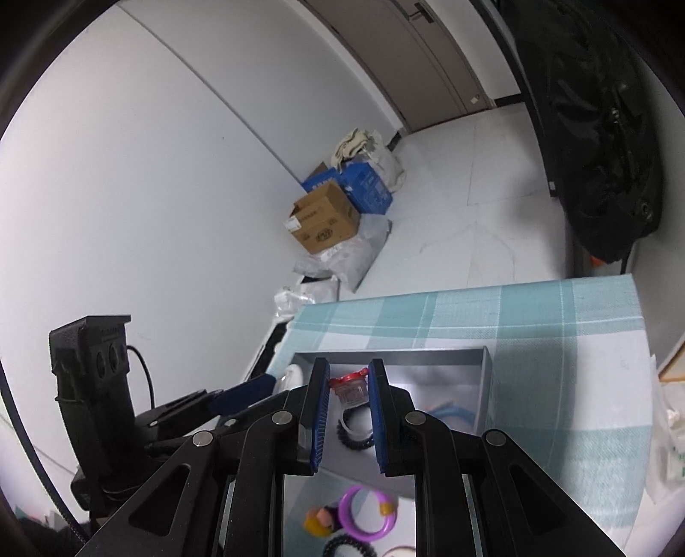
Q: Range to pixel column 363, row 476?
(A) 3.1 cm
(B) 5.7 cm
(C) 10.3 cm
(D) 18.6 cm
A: D
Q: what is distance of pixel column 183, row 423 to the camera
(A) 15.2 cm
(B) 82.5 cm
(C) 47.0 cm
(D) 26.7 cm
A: A
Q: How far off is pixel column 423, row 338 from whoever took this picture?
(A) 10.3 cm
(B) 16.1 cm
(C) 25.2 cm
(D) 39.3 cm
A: C
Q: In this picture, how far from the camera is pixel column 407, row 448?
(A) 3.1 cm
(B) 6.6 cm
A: B
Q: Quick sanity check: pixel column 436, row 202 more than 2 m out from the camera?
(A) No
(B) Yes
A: A
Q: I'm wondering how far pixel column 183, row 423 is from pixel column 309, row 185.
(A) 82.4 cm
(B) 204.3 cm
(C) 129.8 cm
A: C
